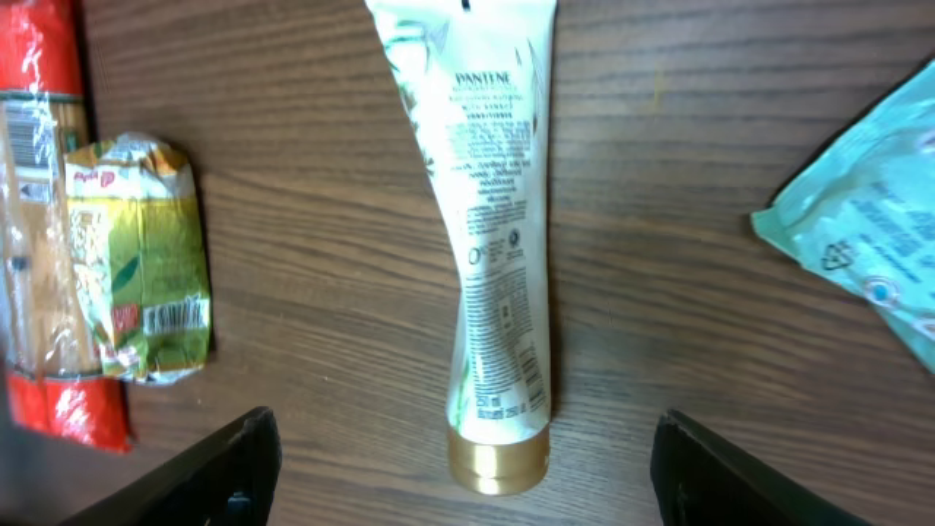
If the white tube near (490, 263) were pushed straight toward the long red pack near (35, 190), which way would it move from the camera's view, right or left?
Left
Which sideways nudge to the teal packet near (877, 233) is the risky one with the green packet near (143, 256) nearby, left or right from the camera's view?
Left
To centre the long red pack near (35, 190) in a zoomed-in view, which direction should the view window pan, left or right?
Left
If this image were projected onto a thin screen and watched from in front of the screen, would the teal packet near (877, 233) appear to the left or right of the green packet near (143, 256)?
Right
